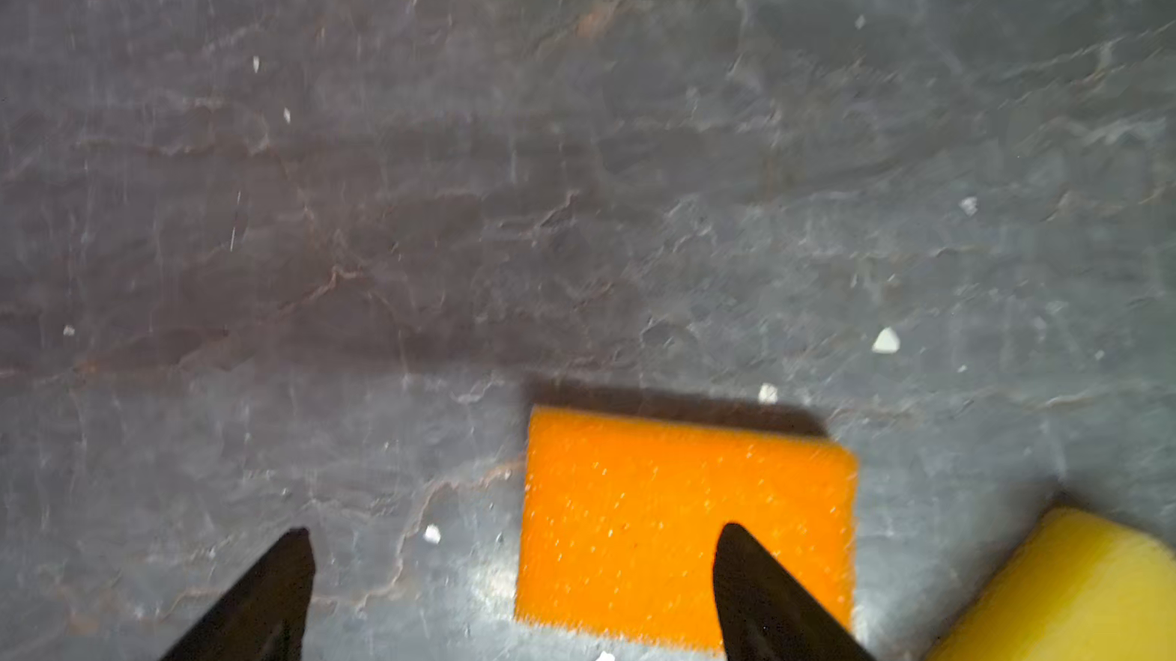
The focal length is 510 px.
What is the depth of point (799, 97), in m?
0.21
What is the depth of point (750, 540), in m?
0.09
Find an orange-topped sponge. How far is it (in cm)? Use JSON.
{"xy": [685, 522], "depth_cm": 17.8}
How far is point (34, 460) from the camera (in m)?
0.23
